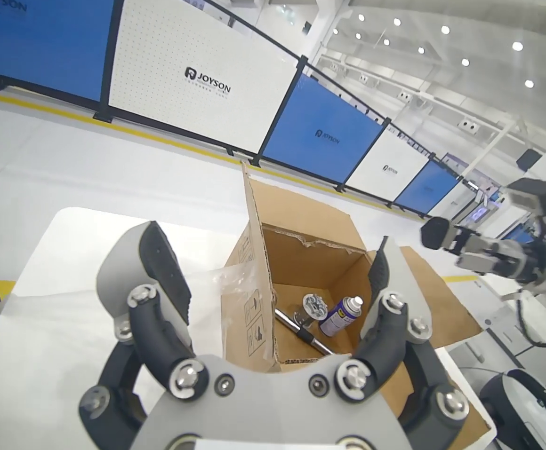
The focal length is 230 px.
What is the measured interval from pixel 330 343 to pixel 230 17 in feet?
7.523

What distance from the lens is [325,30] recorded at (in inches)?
264.87

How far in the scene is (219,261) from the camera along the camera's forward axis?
0.507 meters

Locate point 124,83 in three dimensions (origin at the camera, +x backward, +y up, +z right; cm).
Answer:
(-174.3, 114.3, -120.6)

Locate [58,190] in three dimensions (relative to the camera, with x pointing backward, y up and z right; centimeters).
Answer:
(-114.3, 18.8, -115.6)

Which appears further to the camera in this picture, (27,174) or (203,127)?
(203,127)

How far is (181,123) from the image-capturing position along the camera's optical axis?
82.09 inches

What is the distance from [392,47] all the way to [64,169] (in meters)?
9.617

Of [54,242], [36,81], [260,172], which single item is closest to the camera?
[54,242]

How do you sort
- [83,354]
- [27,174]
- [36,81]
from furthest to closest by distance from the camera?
[36,81] > [27,174] > [83,354]

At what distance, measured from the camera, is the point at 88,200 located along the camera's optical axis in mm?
1192

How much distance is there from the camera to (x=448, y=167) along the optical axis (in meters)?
3.779

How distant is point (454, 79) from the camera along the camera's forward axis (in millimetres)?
6679

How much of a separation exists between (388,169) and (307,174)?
1.374m

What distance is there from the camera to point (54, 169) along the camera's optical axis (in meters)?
1.227

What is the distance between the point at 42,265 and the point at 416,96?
8.897 metres

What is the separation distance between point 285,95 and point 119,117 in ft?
5.126

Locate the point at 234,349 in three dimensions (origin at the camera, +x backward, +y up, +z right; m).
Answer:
(-0.323, -0.183, -0.056)

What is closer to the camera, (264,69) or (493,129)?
(264,69)

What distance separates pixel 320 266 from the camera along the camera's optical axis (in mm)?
527

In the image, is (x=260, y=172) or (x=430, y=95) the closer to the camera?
(x=260, y=172)

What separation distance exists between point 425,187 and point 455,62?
5742mm

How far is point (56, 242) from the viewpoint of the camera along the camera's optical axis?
1.191 ft
